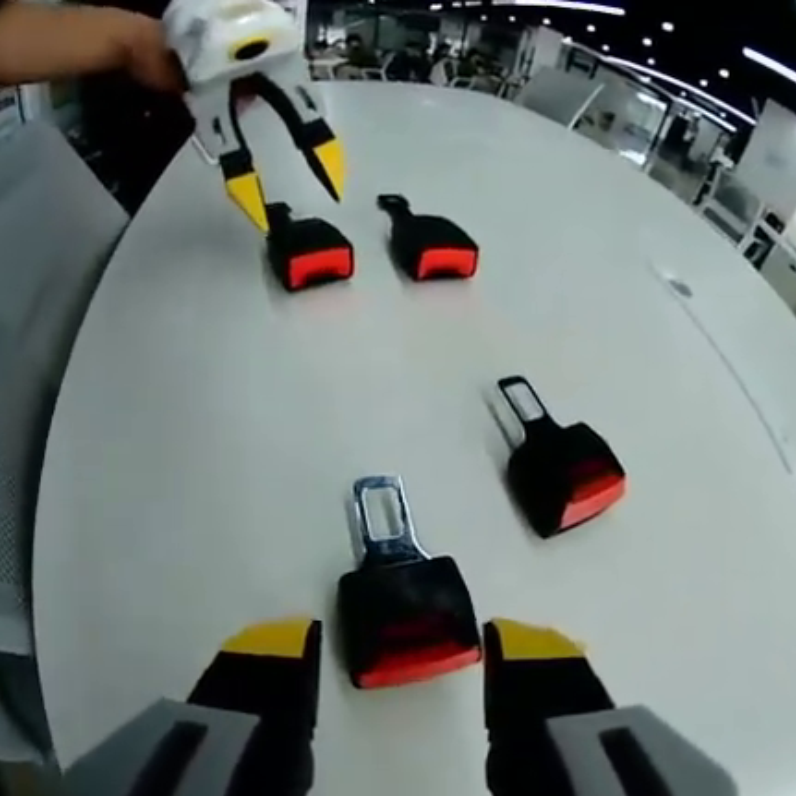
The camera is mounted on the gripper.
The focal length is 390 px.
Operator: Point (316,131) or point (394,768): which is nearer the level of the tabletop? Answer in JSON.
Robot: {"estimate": "point (394,768)"}
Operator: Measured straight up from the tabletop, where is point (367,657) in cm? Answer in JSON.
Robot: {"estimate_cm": 2.5}
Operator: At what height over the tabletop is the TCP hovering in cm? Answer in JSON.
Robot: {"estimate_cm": 2.8}
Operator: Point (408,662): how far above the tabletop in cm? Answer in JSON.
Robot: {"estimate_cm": 2.6}
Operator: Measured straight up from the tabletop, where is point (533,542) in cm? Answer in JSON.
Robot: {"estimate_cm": 0.0}
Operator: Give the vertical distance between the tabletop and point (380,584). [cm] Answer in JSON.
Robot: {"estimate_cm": 2.3}
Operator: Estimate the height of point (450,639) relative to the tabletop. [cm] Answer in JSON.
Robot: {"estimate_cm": 2.7}
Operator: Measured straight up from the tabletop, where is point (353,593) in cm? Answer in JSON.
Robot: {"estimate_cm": 2.0}
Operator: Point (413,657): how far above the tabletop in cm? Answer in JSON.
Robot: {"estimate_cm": 2.6}
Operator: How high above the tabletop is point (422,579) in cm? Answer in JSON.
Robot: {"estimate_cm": 2.4}
